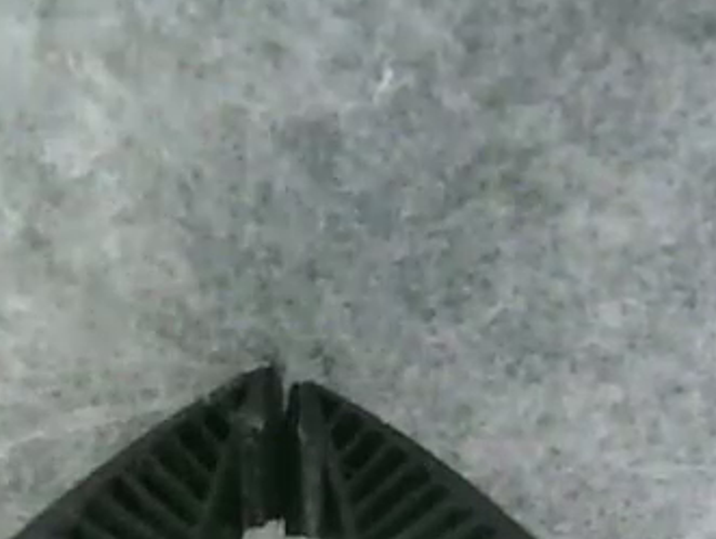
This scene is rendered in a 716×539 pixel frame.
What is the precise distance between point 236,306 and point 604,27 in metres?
0.055

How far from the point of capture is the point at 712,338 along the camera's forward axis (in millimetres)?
128

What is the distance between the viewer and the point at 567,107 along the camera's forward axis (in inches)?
4.65

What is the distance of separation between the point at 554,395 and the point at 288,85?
0.052 metres

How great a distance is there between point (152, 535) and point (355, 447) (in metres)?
0.025

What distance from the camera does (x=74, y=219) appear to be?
0.117m

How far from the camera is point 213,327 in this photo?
12.2 centimetres

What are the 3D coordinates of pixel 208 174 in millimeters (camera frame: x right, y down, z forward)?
(-18, -11, 117)

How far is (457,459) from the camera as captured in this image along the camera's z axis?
0.130 meters

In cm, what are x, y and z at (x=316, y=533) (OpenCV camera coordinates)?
(-0.5, 2.9, 11.0)

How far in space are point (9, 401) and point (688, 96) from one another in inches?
3.59

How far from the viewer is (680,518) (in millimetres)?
134

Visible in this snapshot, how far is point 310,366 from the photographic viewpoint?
0.124 metres

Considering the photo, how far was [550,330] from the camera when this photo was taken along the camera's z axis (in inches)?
4.94

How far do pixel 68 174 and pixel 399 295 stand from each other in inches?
1.68

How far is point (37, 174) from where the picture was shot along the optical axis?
4.55 inches

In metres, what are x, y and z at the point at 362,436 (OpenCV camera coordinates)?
(0.000, 0.019, 0.112)
